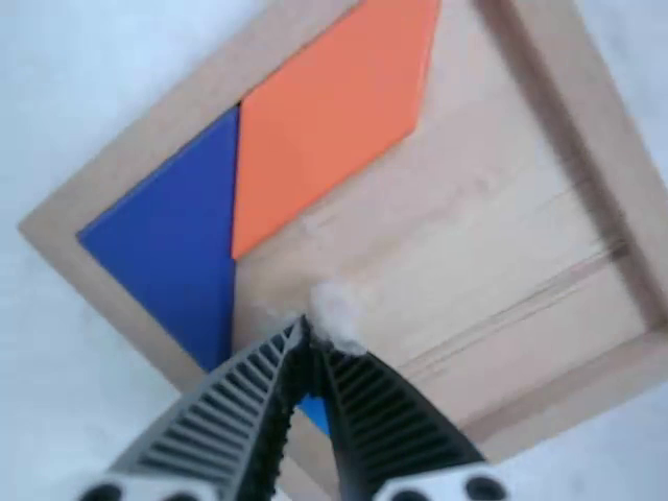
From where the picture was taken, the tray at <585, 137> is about 9.3 centimeters away.
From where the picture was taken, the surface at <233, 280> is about 10.6 centimeters away.
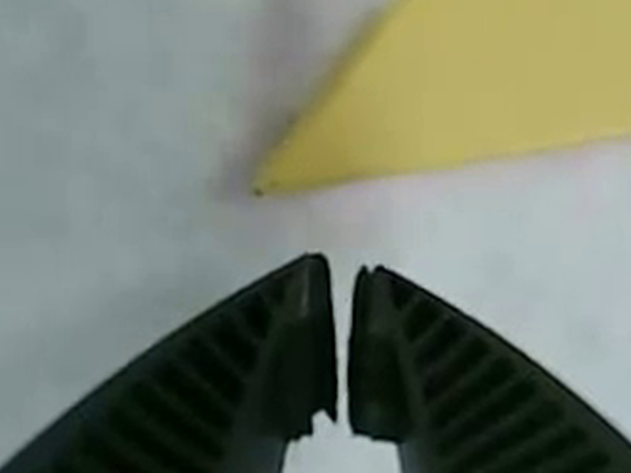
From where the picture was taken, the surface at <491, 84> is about 13.9 centimeters away.
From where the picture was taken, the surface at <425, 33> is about 13.7 centimeters away.
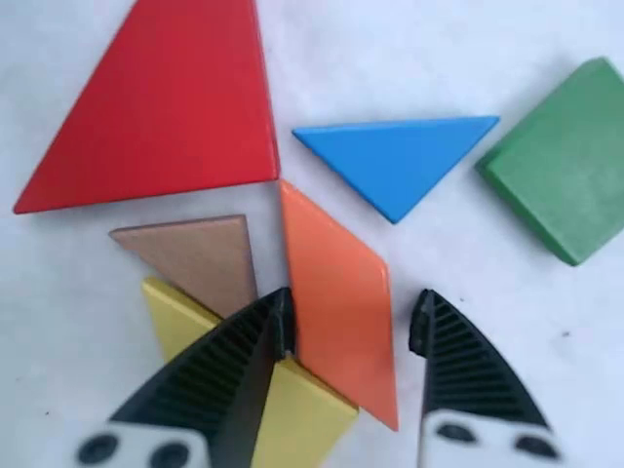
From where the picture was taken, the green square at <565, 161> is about 10.2 centimeters away.
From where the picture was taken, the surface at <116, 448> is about 7.4 centimeters away.
